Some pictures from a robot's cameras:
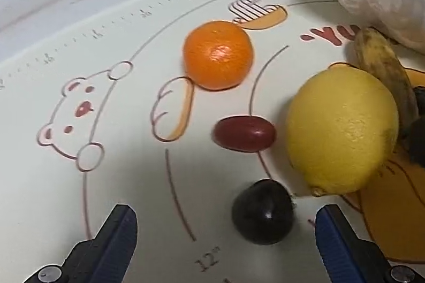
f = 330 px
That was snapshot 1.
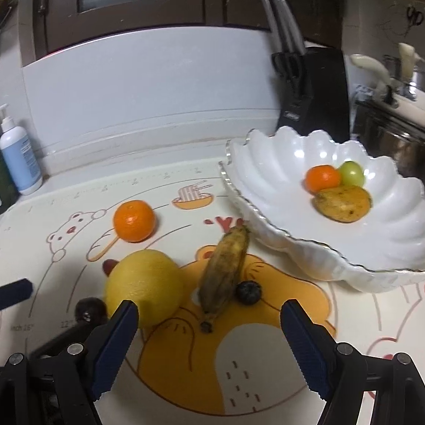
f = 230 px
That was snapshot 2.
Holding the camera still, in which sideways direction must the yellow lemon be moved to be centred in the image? right
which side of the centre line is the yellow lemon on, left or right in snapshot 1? right
